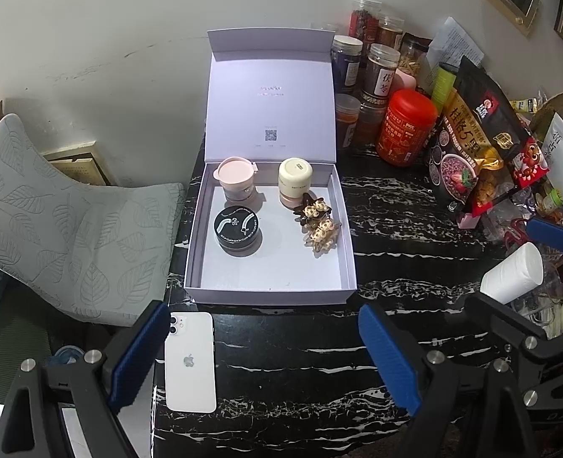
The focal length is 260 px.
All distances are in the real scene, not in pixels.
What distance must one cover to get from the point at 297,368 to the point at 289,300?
9.3cm

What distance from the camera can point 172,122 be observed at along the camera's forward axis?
0.59 metres

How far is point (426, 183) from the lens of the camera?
1.520 feet

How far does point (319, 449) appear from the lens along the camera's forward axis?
238mm

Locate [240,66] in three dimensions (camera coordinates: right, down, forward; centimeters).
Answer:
(-6.7, -28.7, 38.9)

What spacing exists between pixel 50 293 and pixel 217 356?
52.5 centimetres

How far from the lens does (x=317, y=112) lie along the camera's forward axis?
1.342 feet

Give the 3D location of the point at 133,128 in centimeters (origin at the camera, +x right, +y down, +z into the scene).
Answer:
(-39.5, -27.3, 57.6)

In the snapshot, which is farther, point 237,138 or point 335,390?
point 237,138

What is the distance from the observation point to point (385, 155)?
480mm

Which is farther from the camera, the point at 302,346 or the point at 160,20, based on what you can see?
the point at 160,20

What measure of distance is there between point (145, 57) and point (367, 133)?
1.702ft

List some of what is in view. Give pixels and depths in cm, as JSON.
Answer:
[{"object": "white phone", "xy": [190, 367], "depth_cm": 28.8}, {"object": "open box", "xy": [347, 253], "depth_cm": 34.0}]

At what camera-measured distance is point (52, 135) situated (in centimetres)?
50.1

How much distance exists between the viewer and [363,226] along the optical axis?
409 millimetres

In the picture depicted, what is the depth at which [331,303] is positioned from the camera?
13.39 inches

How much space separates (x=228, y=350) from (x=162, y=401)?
4.81 inches

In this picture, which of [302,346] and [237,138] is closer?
[302,346]
